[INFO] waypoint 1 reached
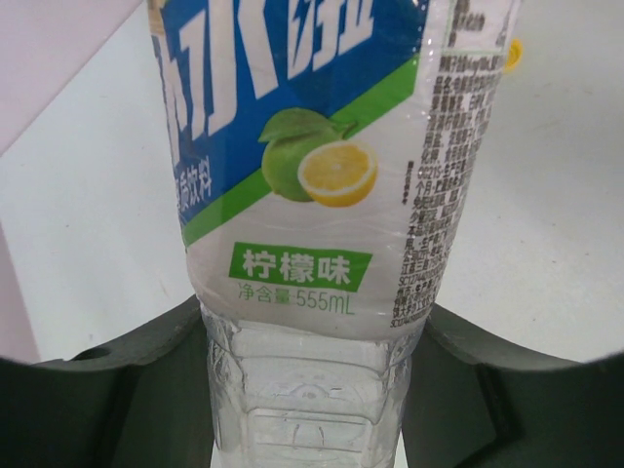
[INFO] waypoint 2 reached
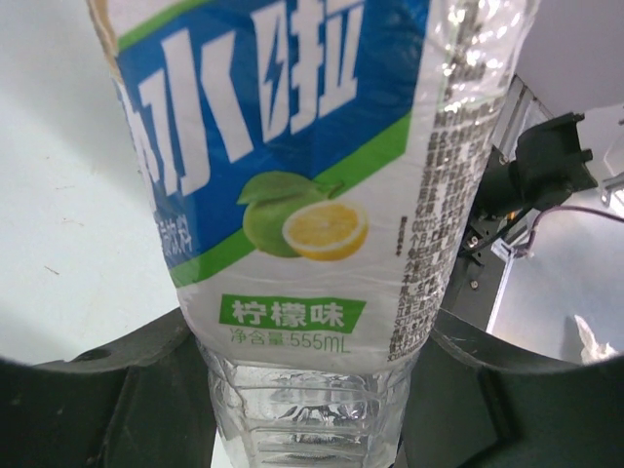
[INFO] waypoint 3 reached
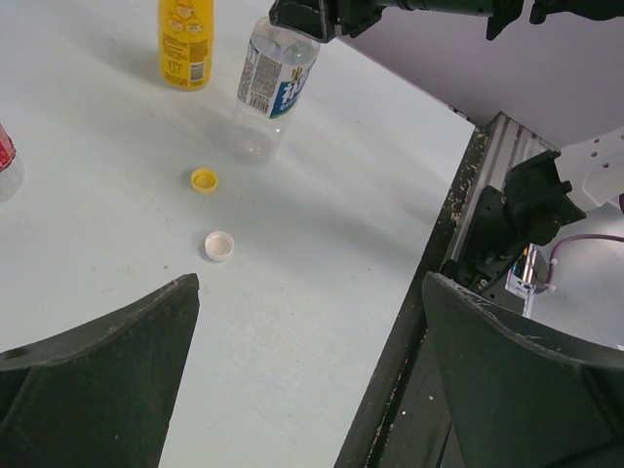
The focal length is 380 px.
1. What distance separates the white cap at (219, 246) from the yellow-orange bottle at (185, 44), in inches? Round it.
10 in
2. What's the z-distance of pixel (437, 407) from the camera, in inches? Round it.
16 in
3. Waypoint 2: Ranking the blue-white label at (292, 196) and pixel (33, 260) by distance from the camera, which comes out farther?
pixel (33, 260)
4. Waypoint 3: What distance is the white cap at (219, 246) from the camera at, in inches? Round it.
17 in
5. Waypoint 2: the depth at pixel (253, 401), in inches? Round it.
4 in
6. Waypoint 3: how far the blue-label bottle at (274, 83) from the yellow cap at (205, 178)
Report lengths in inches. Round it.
6 in
